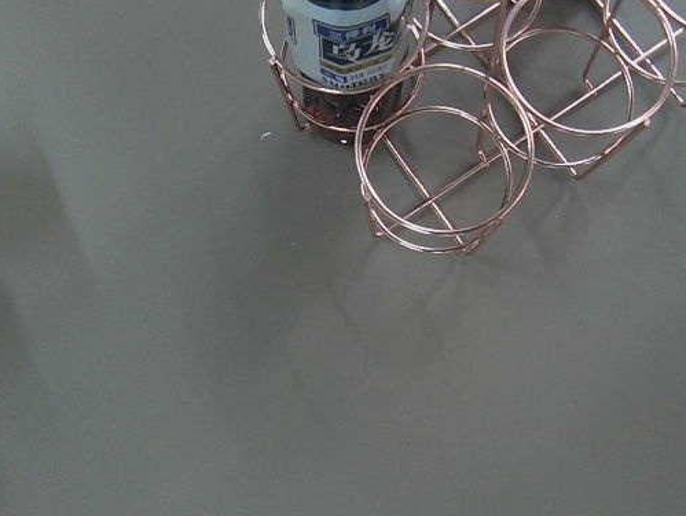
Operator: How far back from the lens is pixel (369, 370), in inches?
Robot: Around 16.1 in
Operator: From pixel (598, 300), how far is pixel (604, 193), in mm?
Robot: Around 71 mm
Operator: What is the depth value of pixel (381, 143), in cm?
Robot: Around 42.9 cm
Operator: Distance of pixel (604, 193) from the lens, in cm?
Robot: Around 41.4 cm
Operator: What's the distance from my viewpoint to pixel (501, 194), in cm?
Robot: Around 41.9 cm
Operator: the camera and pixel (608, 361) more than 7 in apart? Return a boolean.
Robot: True
